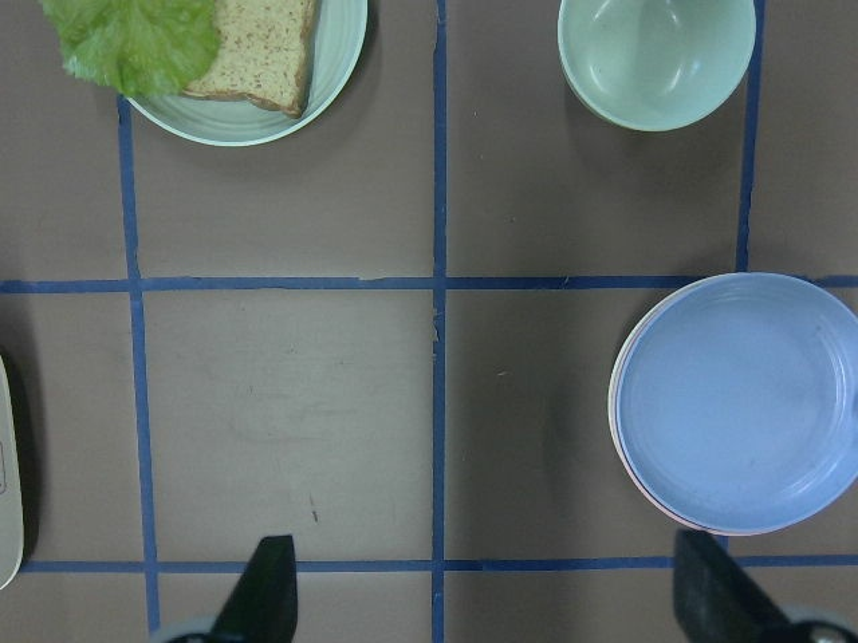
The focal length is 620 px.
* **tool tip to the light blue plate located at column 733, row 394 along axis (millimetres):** 342
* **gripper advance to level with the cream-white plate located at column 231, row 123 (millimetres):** 329
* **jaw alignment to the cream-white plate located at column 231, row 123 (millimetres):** 167 to the left, then 172 up
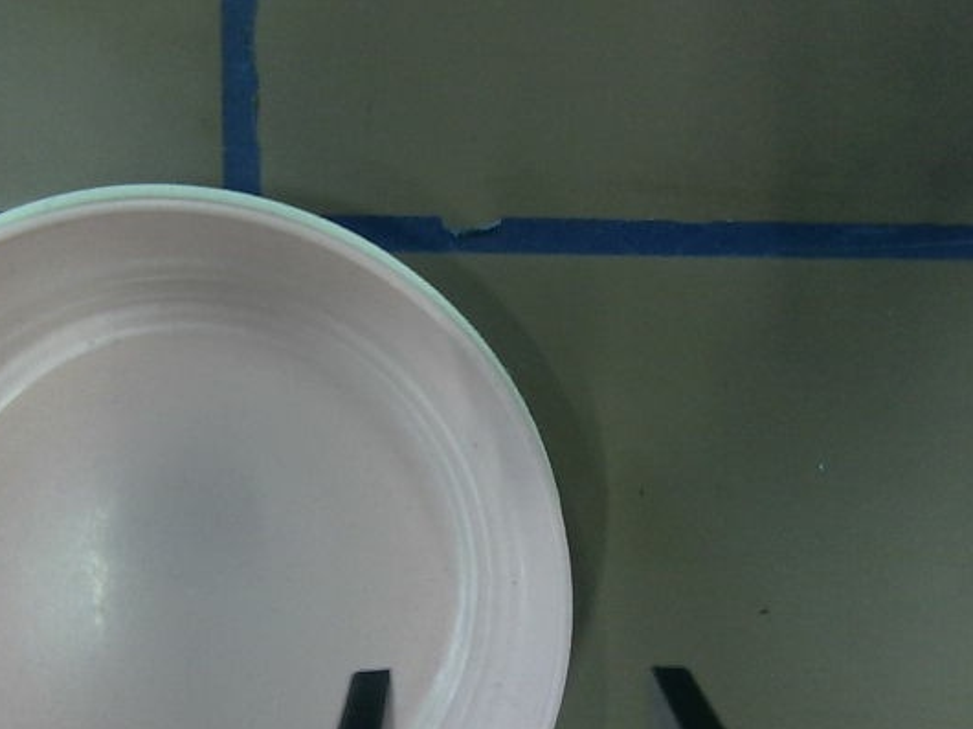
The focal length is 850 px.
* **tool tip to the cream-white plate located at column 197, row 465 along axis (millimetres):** 76
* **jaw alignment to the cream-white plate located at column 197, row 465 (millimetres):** 83 to the left, then 35 up
